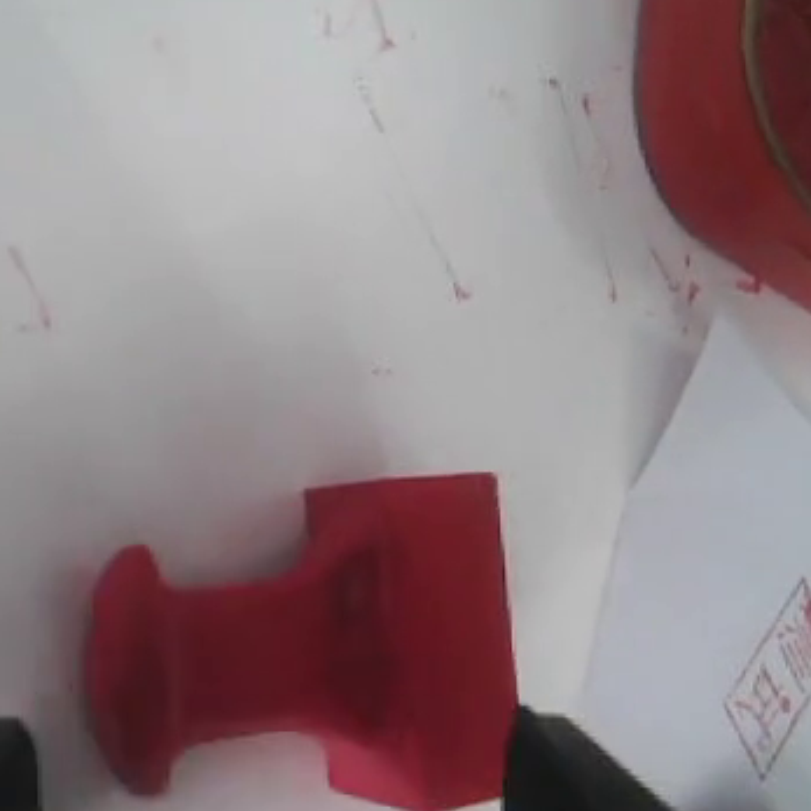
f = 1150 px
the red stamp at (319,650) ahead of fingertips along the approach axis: 35 mm.
